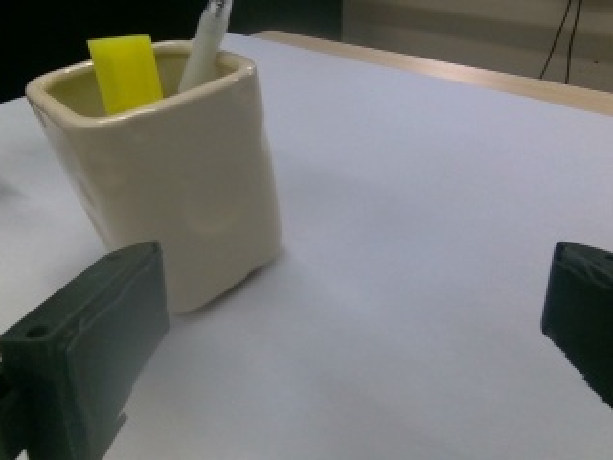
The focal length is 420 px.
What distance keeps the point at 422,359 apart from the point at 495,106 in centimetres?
26.5

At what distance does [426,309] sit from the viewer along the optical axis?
203 mm

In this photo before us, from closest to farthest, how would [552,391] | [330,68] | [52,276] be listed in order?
[552,391] → [52,276] → [330,68]

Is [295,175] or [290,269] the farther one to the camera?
[295,175]

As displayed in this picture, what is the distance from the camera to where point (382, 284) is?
0.712 feet

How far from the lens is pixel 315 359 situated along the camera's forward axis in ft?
0.61

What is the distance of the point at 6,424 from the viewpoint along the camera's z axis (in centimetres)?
5.8

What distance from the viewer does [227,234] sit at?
0.20 meters

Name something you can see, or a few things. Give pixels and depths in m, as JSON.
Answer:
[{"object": "cup", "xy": [169, 163], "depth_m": 0.159}, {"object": "pen", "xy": [207, 37], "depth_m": 0.181}, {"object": "yellow block", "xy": [127, 66], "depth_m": 0.165}]

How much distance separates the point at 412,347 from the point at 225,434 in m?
0.09

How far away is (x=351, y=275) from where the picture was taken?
22.4 centimetres

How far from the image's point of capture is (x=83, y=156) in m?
0.15

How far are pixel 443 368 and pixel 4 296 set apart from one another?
23.7cm

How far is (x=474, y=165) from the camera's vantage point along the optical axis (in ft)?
0.96

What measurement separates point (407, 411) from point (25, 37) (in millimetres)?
801

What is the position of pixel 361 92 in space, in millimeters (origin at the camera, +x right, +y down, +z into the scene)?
(53, -133, 403)

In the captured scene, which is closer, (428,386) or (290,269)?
(428,386)

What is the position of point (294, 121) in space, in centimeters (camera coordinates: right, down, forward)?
(-1.1, -9.6, 36.8)
